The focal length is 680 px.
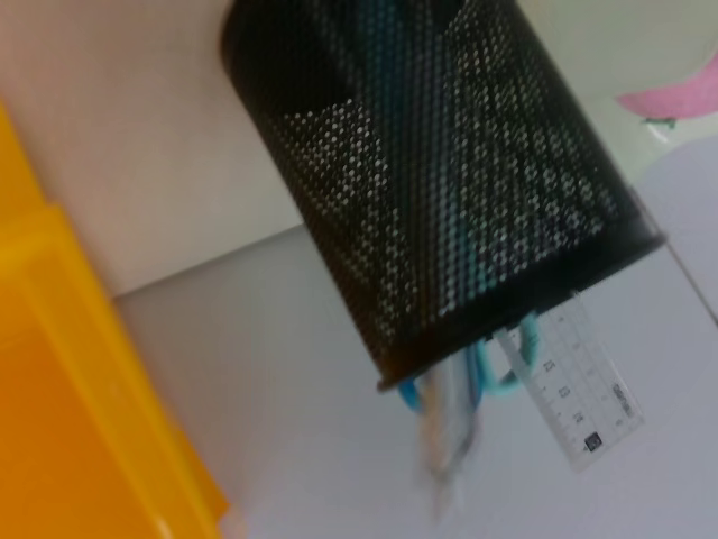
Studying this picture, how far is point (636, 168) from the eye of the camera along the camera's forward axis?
1.283 feet

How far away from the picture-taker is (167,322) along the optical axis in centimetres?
34.1

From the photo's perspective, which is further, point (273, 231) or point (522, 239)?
point (273, 231)

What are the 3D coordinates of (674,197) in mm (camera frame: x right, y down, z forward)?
(205, -49, 456)

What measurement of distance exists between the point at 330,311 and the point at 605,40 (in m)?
0.19

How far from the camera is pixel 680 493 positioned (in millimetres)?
381

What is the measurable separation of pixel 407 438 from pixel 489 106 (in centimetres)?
23.1

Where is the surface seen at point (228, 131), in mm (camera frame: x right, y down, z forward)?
(-47, -47, 232)

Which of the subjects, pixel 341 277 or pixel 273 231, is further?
pixel 273 231

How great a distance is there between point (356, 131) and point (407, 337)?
51 millimetres

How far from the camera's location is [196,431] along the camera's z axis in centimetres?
32.7

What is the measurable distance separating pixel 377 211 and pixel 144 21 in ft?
0.23

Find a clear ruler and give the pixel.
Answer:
(573, 387)

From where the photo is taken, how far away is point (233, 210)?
302mm

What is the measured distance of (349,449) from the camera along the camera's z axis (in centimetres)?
34.1

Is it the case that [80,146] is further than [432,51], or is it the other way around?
[80,146]

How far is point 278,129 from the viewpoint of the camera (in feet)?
0.59

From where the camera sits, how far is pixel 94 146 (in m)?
0.20
